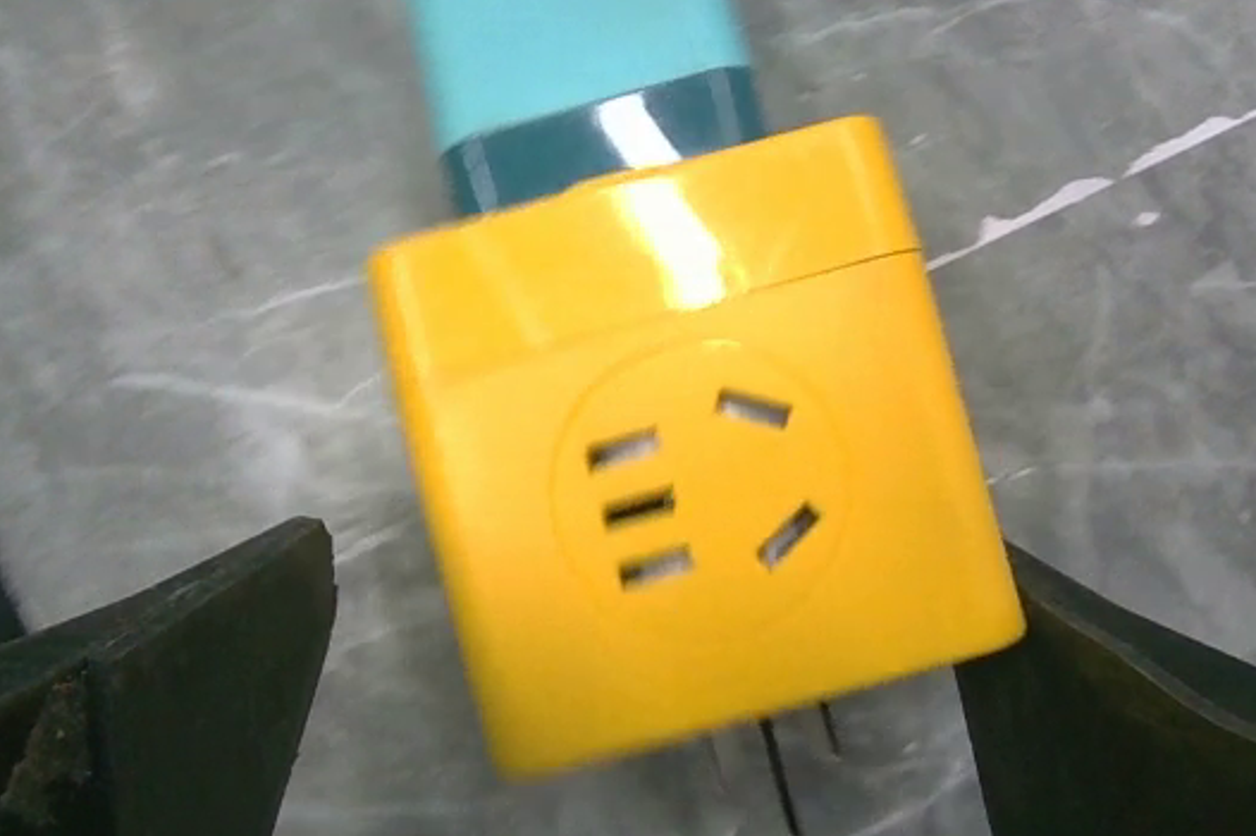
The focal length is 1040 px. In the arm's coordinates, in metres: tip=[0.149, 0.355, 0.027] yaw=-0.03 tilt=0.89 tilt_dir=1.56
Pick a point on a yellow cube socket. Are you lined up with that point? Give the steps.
Yellow cube socket: pixel (719, 552)
Going straight down, the gripper lands at: (633, 548)
Error right in the image ≈ 0.011 m
Error up in the image ≈ 0.004 m
Image right, in the arm's axes = (cos(yaw), sin(yaw)) = (cos(-0.03), sin(-0.03)) = (1.000, -0.030)
Image up, in the arm's axes = (-sin(yaw), cos(yaw)) = (0.030, 1.000)
Move = error right * image right + error up * image up = 0.011 * (1.000, -0.030) + 0.004 * (0.030, 1.000) = (0.011, 0.004) m
New position = tip + move = (0.149, 0.355) + (0.011, 0.004) = (0.160, 0.359) m
Length of the move = sqrt(0.011^2 + 0.004^2) = 0.012 m
Lined up (within 0.02 m)? 0.012 < 0.02, so yes
